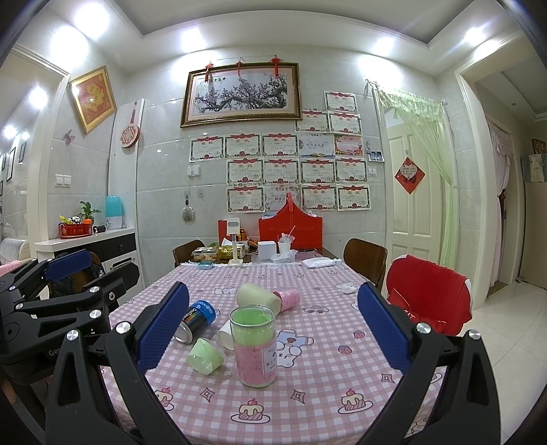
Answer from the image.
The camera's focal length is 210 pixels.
**Question:** Depth-wise, how much farther is the spot at (253, 180) than the spot at (327, 308)? Answer in meters. Reply in plain English.
**Answer:** Compared with the spot at (327, 308), the spot at (253, 180) is farther from the lens by 0.97m.

**Question:** If I'm looking through this camera, how far away is the spot at (306, 116)? Answer in meters. Reply in plain English.
**Answer:** The camera depth at the spot at (306, 116) is 1.48m.

**Question:** Identify the one closer to the camera: the spot at (131, 309) or the spot at (303, 63). Reply in plain English.
**Answer:** In the depth comparison of the spot at (131, 309) and the spot at (303, 63), the closer one is the spot at (131, 309).

**Question:** Please give distance of the spot at (306, 116) from the spot at (206, 110). Answer in meters. Reply in plain English.
**Answer:** The estimated distance from the spot at (206, 110) to the spot at (306, 116) is 0.79m.

**Question:** Estimate the distance that separates the spot at (253, 180) and the spot at (296, 150). Answer in meters. Reply in plain English.
**Answer:** Measured point to point, the spot at (253, 180) and the spot at (296, 150) are 0.39m apart.

